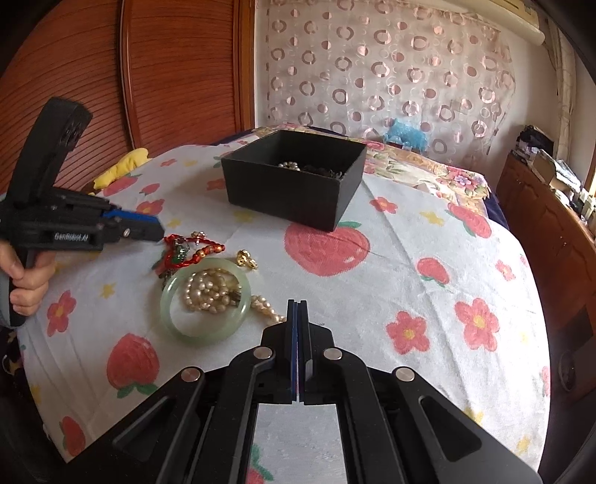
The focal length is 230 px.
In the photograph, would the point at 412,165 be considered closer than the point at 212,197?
No

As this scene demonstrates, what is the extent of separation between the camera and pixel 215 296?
151 mm

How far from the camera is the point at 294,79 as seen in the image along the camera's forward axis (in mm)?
1680

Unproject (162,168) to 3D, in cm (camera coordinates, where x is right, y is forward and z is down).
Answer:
(-24.1, 34.2, -14.8)

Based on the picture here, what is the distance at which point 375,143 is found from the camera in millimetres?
1205

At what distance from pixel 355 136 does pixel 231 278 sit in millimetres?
2071

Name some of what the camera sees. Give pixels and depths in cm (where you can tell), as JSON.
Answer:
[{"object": "pearl strand", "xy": [208, 290]}, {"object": "pale jade bangle", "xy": [174, 320]}, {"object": "black box", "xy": [291, 193], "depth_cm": 20.5}, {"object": "gold clasp", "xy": [246, 258], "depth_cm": 18.3}, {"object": "red cord bracelet", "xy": [187, 261]}]

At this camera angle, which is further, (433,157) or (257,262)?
(433,157)

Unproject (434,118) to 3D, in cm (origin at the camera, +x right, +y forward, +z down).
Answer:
(114.3, 142.1, -110.7)

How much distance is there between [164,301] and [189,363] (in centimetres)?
5.3

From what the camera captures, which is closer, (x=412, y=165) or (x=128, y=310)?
(x=128, y=310)

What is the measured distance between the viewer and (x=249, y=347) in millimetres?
135

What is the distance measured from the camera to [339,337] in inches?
5.57

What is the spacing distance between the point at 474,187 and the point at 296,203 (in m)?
1.205

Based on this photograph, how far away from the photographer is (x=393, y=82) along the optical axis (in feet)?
4.528

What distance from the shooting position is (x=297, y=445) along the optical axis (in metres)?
0.091

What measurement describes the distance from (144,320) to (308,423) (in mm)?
136

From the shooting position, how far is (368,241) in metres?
0.210
